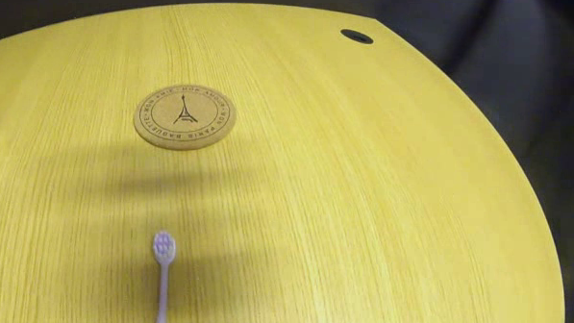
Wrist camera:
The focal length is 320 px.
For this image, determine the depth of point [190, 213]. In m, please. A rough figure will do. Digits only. 0.21
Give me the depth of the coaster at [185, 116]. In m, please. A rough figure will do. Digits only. 0.27
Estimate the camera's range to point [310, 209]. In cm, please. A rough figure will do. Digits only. 23
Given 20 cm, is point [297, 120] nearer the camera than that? No
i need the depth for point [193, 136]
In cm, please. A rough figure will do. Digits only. 25
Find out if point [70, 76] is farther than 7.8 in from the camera Yes
